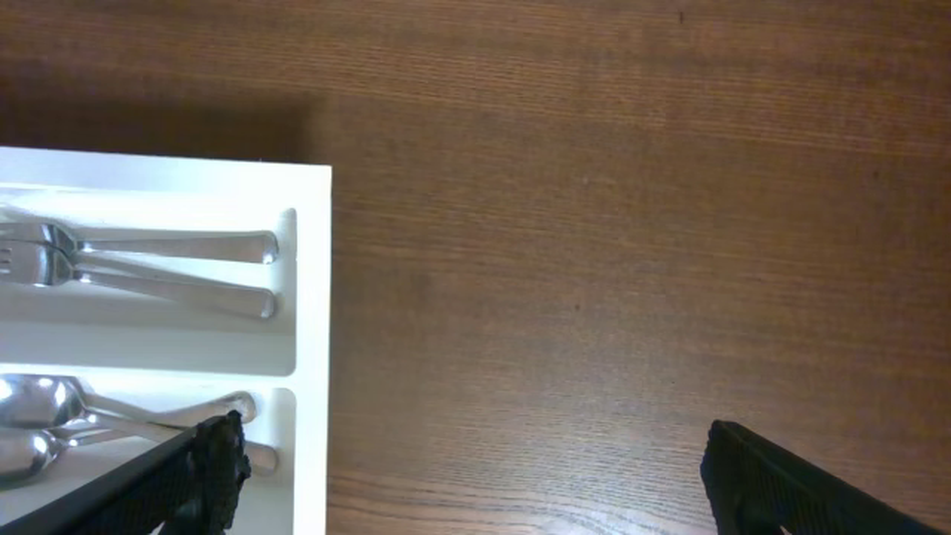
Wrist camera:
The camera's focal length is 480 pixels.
1. How far would the fingers have to move in a straight line to touch the fork at x=34, y=265 in centimetres? Tell me briefly.
Around 33.9 centimeters, I'd say.
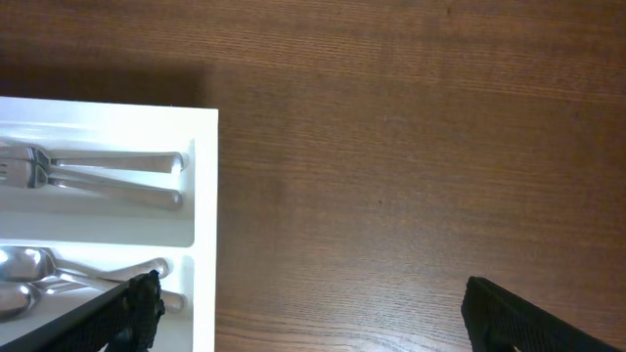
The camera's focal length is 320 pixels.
2. How far would the fingers have to move in a straight line to touch the spoon at x=18, y=293 in centimetres? Tell me briefly.
Around 35.7 centimeters, I'd say.
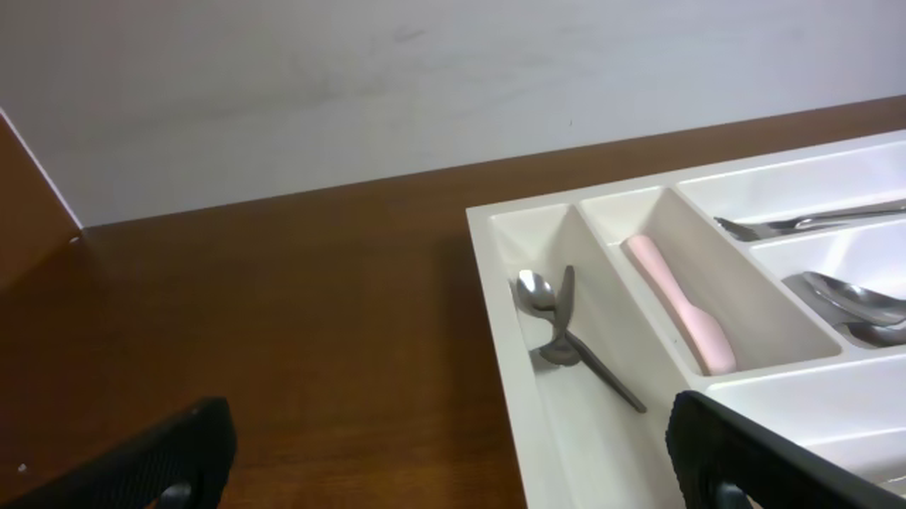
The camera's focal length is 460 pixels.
3. How far would the fingers have to move in a straight line to touch the pink utensil at x=712, y=351 in centimetres? Tell me briefly.
Around 25.7 centimeters, I'd say.
